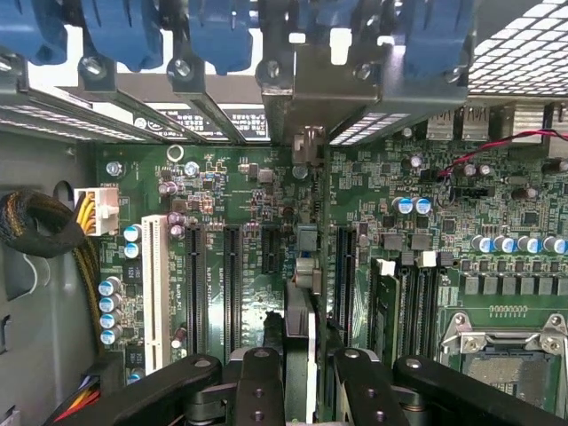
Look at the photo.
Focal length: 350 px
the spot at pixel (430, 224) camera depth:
19.2 centimetres.
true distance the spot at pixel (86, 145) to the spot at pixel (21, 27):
12.9 centimetres.
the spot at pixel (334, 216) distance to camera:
19.2 centimetres.
